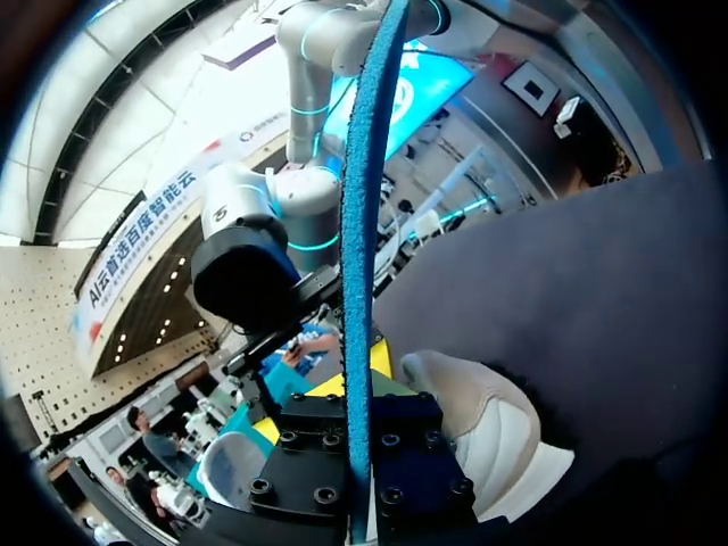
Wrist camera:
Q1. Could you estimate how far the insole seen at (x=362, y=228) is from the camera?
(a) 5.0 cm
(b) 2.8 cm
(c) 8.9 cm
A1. a

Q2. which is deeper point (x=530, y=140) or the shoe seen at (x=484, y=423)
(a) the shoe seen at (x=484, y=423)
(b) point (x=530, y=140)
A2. b

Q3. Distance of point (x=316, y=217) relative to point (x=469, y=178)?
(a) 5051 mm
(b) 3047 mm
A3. b

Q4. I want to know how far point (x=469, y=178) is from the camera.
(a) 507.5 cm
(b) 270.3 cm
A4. b

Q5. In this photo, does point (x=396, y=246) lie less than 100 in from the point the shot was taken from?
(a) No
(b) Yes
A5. b

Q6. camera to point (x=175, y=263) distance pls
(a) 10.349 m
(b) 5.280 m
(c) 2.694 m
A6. b

